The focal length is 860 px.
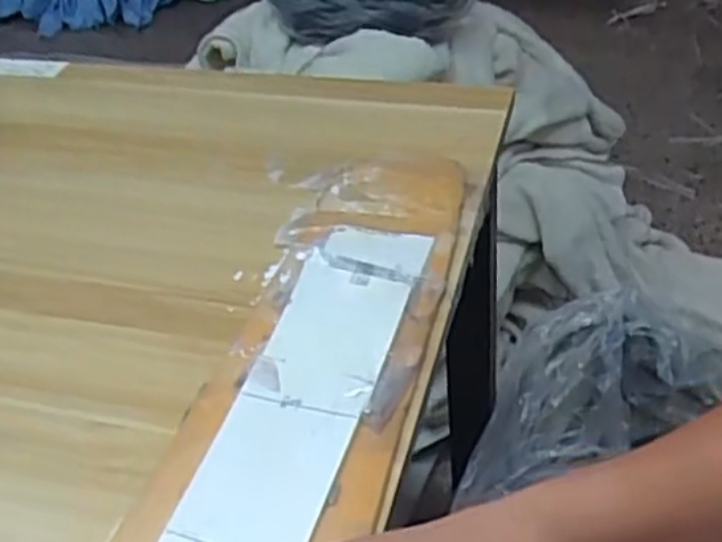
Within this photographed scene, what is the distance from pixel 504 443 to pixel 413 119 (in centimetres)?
39.5

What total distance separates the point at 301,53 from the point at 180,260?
1.875ft

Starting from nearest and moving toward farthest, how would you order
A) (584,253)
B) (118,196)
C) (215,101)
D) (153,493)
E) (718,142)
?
(153,493)
(118,196)
(215,101)
(584,253)
(718,142)

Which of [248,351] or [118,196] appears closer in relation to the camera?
[248,351]

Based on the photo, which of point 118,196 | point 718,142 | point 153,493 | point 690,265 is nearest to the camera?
point 153,493

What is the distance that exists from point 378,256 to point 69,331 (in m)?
0.21

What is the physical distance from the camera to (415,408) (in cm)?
50.4

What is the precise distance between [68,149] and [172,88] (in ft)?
0.39

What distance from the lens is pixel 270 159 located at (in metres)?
0.71

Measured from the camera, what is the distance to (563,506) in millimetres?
350

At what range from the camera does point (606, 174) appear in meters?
1.33

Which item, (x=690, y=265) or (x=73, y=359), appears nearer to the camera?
(x=73, y=359)

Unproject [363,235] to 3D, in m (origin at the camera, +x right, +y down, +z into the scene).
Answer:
(0.002, -0.026, 0.615)

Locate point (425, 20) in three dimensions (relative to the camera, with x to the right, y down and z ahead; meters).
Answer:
(0.081, -0.312, 1.073)

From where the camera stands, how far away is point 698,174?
1749 mm

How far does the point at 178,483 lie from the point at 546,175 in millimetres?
898

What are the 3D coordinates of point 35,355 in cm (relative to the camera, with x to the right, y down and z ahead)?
(-21.4, 5.6, 56.8)

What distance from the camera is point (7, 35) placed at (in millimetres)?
2392

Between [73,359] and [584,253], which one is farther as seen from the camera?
[584,253]

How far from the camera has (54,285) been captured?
2.020 ft

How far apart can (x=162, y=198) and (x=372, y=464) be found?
31.3 cm

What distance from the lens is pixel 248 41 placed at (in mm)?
1136

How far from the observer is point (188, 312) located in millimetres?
580
